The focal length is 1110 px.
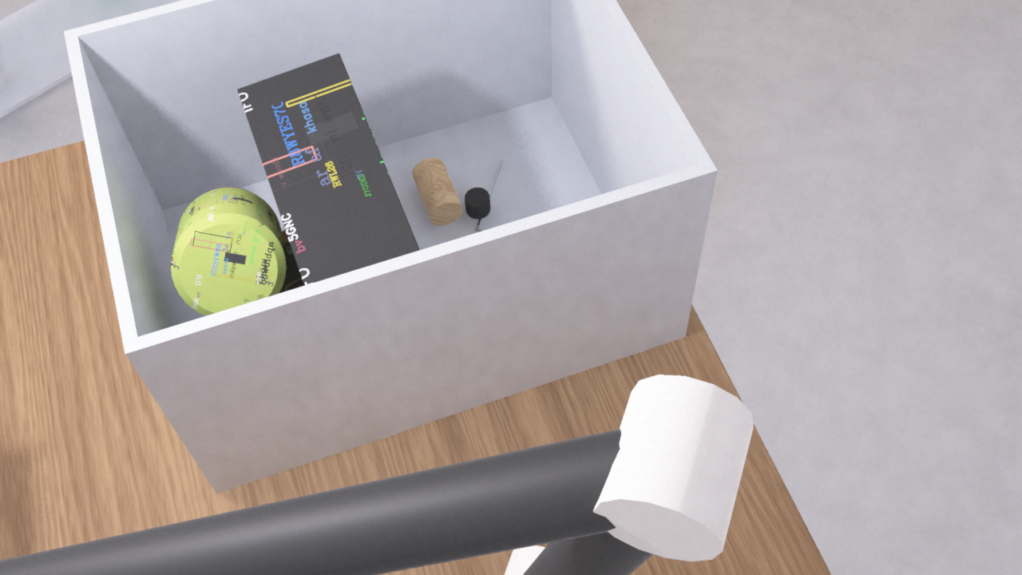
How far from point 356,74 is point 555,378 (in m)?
0.32

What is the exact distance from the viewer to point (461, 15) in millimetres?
955

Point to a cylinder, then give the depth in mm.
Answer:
(437, 192), 982 mm

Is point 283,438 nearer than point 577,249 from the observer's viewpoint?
No

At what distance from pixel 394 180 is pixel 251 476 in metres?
0.31

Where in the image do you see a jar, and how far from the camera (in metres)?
[227, 251], 0.765 metres

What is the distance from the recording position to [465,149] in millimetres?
1047

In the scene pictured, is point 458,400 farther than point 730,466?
Yes

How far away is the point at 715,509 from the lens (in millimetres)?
446

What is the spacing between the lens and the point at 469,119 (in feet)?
3.49

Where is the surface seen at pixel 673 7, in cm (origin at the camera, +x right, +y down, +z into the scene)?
(31.0, -53.3, 211.8)

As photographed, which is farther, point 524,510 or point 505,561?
point 505,561

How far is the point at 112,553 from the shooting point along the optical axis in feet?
1.77

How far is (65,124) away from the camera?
2.01 metres

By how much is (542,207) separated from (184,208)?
0.33 m

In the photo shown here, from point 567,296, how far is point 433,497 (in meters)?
0.34

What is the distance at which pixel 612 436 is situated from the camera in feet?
1.56

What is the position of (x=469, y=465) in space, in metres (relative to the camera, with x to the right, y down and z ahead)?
(-0.019, 0.079, 0.494)

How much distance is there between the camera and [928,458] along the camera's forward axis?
5.241 feet
